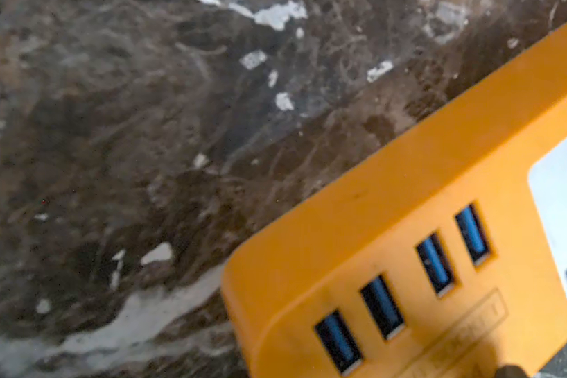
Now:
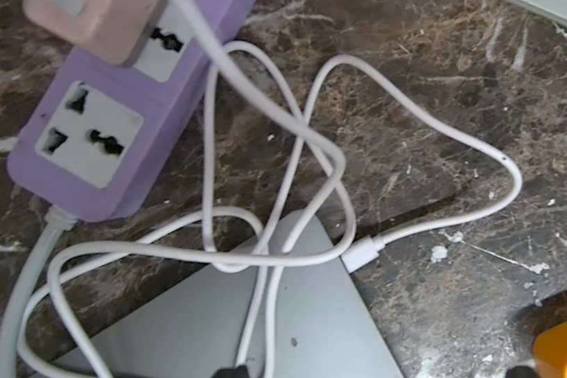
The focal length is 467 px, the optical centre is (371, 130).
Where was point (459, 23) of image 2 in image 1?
out of view
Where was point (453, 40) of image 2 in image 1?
out of view
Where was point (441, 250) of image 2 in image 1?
out of view
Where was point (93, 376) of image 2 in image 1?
out of view
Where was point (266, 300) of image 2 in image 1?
out of view
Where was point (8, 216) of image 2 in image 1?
out of view
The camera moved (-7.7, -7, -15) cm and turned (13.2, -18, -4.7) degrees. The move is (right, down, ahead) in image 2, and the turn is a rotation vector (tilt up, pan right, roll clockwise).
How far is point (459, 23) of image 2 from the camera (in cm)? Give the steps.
Match in image 1: out of view, so can't triangulate
Depth ≈ 25.7 cm
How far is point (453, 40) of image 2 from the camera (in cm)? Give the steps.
Match in image 1: out of view, so can't triangulate
Depth ≈ 25.6 cm
